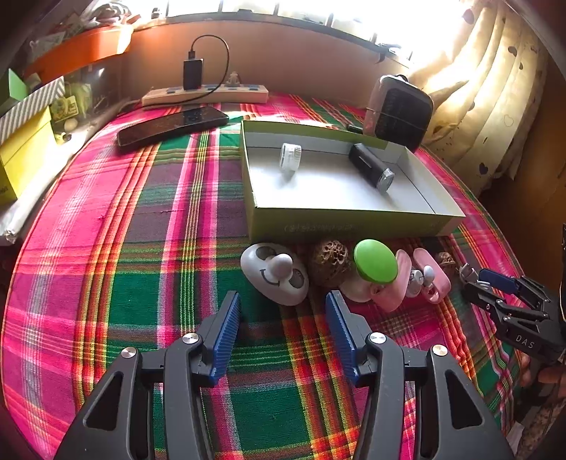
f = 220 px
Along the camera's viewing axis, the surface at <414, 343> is 12.4 centimetres out.
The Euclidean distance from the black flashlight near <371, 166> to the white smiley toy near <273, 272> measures 18.2 centimetres.
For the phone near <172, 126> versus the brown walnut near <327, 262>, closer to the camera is the brown walnut.
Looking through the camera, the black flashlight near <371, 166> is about 22.5 centimetres away.
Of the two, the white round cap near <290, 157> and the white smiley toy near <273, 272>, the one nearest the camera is the white smiley toy.
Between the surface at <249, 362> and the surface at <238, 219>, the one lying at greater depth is the surface at <238, 219>.
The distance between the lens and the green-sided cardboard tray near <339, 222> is 14.8 centimetres.
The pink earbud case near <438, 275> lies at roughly 13.9 centimetres from the camera.
